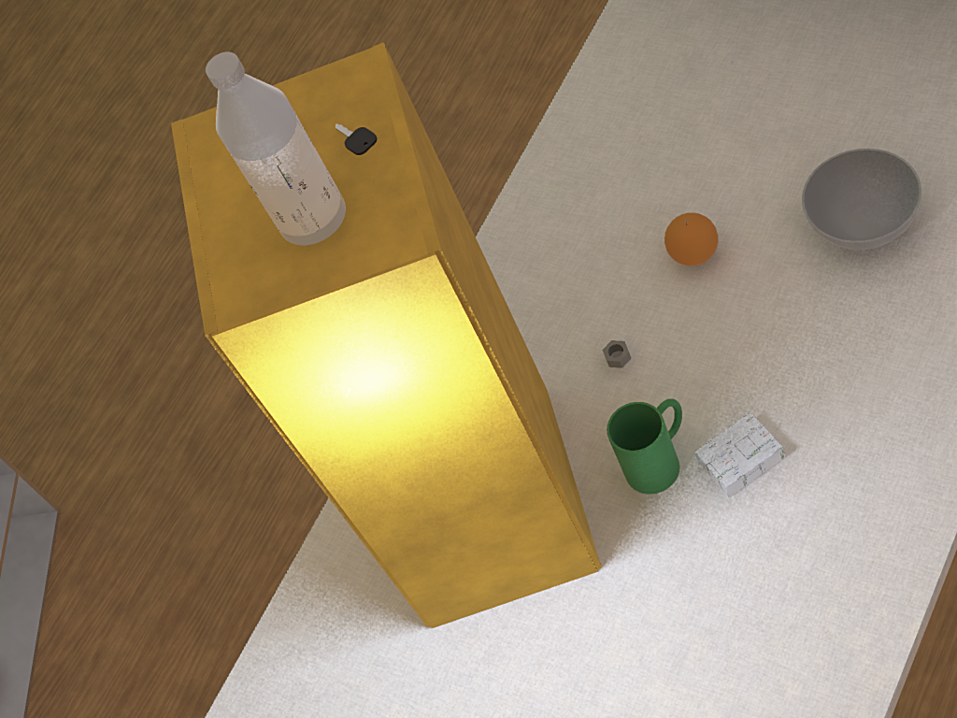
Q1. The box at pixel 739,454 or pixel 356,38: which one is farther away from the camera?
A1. Pixel 356,38.

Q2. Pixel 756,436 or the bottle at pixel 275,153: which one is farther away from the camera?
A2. Pixel 756,436.

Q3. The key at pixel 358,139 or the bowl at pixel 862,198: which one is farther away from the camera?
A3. The bowl.

